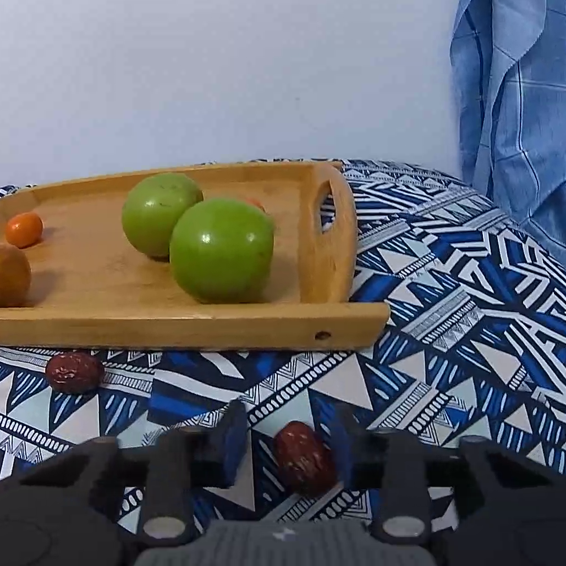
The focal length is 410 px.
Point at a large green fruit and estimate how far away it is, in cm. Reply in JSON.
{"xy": [222, 239], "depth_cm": 19.6}
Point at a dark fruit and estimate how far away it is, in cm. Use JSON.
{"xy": [307, 473], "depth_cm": 13.8}
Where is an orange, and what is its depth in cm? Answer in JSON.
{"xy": [23, 232], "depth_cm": 29.9}
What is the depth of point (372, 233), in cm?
32.3
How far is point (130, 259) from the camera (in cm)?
27.7
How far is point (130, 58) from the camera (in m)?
0.47
